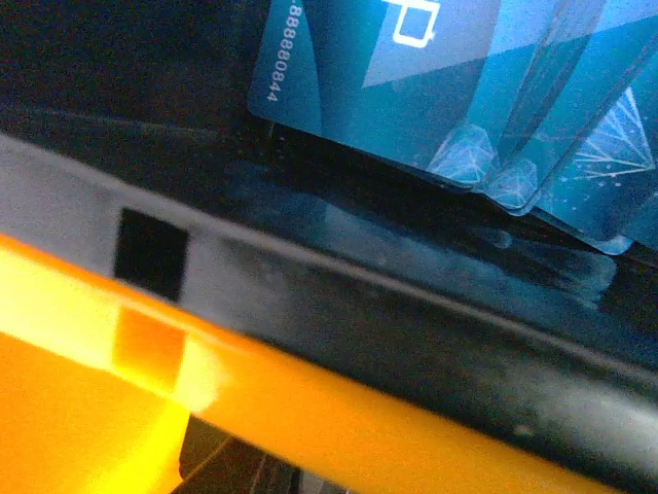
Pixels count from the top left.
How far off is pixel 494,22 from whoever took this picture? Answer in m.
0.074 m
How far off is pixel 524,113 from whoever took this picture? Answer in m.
0.079 m
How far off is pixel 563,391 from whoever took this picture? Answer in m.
0.033 m
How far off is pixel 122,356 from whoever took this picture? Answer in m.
0.042 m
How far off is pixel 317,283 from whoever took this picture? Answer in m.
0.036 m
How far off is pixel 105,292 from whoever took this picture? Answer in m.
0.041 m
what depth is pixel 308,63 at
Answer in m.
0.086 m
